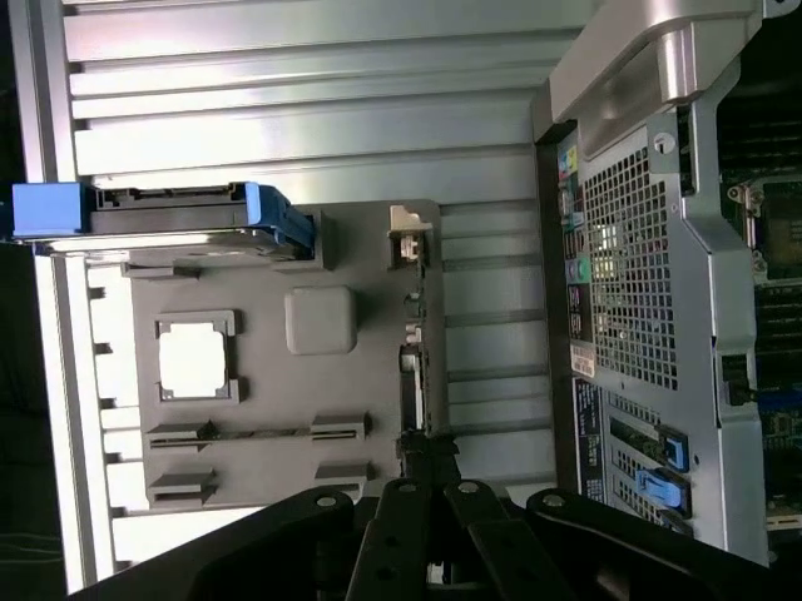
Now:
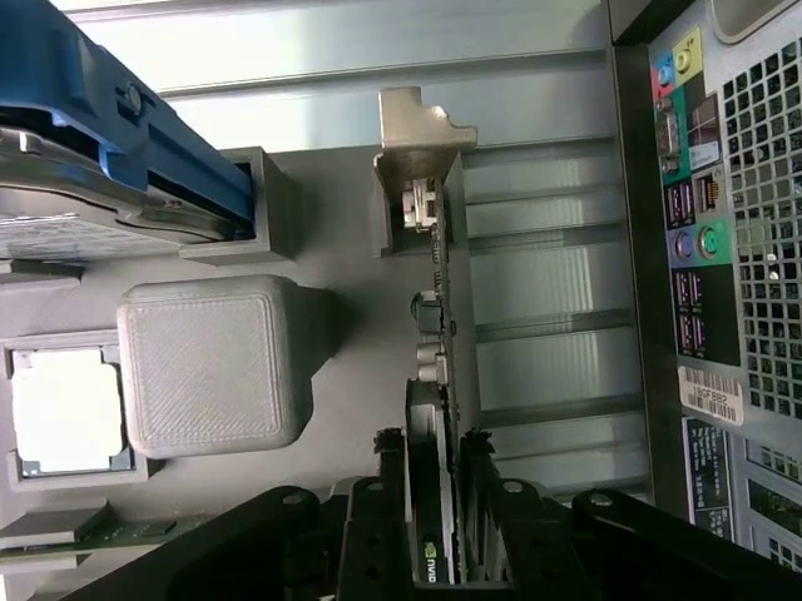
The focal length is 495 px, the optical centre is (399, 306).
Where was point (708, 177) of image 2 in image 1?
[580, 231]
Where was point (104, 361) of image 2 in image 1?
[215, 330]
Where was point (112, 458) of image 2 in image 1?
[217, 390]
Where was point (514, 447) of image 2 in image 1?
[467, 395]
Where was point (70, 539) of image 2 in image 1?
[194, 435]
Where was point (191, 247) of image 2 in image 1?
[277, 263]
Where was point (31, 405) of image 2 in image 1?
[170, 355]
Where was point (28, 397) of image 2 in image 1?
[168, 350]
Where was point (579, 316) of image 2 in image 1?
[512, 312]
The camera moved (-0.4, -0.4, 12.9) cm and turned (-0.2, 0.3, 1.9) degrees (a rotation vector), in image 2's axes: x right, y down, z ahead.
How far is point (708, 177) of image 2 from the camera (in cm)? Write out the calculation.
Match in image 1: (580, 231)
Lens distortion: small
Without the rotation = (580, 231) rotated by (0.2, -0.3, -1.9) degrees = (575, 223)
Shift in x = 575 - 708 = -133 px
Pixels from centre = 575 - 399 = 176 px
Depth = (focal length · move right - pixels from centre · move ahead) / shift = (495 · (-0.4) - 176 · 12.9) / (-133) = (-198 - 2270.4) / (-133) = -2468.4 / (-133) = 18.6 cm
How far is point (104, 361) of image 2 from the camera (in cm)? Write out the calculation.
Match in image 1: (215, 330)
Lens distortion: small
Without the rotation = (215, 330) rotated by (0.2, -0.3, -1.9) degrees = (213, 334)
Shift in x = 213 - 104 = 109 px
Pixels from centre = 213 - 399 = -186 px
Depth = (focal length · move right - pixels from centre · move ahead) / shift = (495 · (-0.4) - (-186) · 12.9) / 109 = (-198 - (-2399.4)) / 109 = 2201.4 / 109 = 20.2 cm
